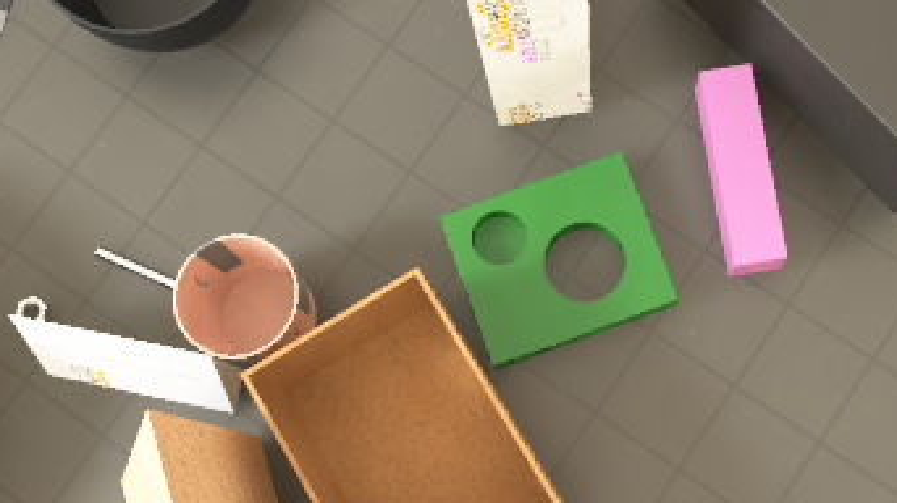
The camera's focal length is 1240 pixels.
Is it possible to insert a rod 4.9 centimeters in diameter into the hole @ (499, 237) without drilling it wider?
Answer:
No.
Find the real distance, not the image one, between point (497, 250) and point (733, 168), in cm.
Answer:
11.4
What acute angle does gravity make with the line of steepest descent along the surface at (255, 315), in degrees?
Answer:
90
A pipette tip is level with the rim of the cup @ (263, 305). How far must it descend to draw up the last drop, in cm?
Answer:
5.1
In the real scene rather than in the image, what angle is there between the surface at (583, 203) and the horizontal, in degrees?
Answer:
0
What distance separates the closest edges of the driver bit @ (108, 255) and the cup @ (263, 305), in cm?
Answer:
1.0
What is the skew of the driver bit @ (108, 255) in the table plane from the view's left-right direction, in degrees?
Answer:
25
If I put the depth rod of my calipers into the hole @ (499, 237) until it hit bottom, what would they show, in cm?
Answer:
1.1
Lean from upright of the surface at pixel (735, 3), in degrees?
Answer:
0
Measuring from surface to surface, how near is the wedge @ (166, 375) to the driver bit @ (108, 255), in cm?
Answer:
2.7
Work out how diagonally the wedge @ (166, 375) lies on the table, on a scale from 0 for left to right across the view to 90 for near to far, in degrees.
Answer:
13
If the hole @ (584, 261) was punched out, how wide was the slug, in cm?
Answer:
3.7
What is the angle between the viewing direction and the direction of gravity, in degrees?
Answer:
14
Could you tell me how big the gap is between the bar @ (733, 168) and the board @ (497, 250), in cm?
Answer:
2.7
